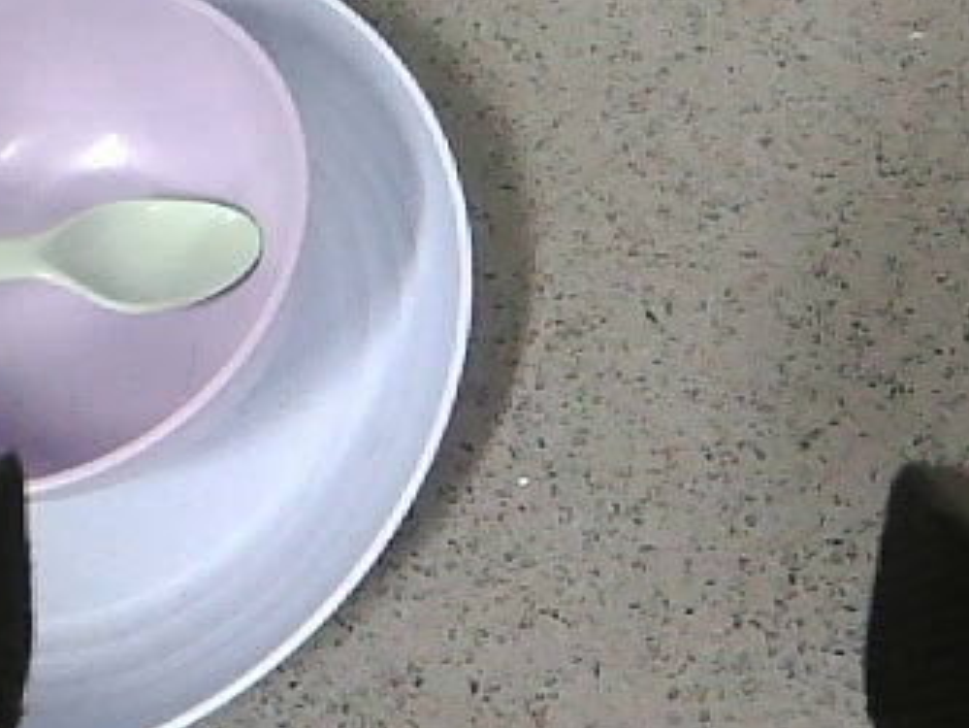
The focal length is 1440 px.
shift to point the fingers at the plate: Left: 7 centimetres, down: 14 centimetres.
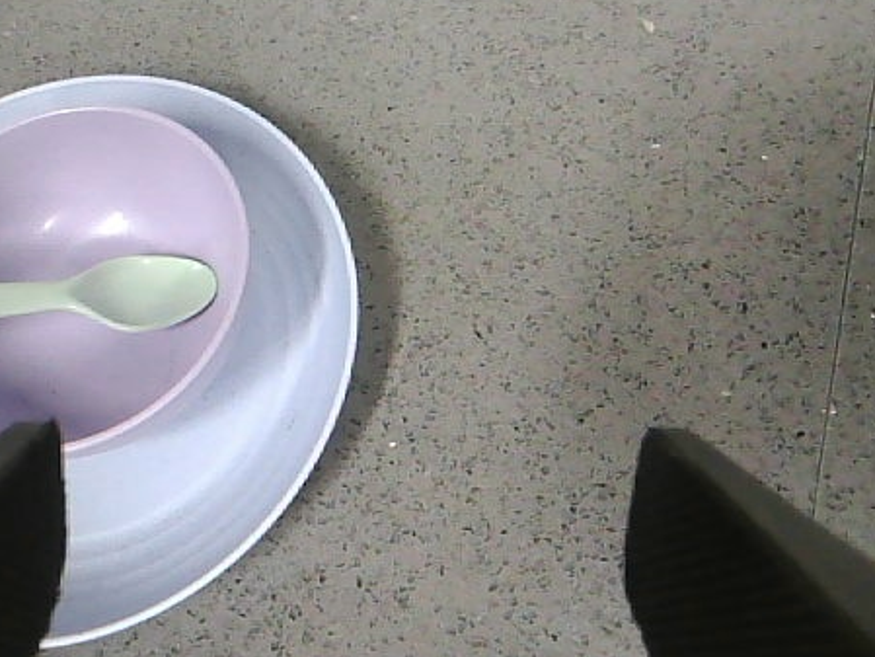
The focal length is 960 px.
shift to point the fingers at the plate: Left: 7 centimetres, down: 14 centimetres.
